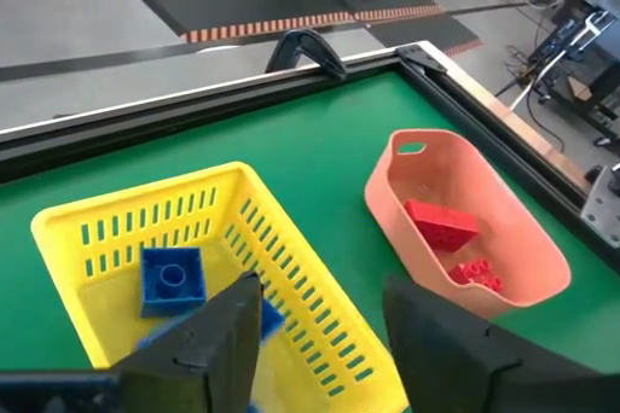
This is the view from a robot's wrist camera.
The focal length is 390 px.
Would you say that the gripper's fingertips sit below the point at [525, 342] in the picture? No.
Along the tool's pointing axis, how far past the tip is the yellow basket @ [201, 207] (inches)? That'd be 4.8 inches.
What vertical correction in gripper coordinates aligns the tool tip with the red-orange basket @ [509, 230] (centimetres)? The gripper should go 6.3 centimetres down.
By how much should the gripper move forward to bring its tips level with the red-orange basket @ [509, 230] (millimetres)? About 209 millimetres.
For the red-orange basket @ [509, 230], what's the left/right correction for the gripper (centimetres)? Around 17.4 centimetres to the right.
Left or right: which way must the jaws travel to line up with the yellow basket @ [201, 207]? Looks like left.
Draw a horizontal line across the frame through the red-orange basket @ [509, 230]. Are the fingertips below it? Yes.
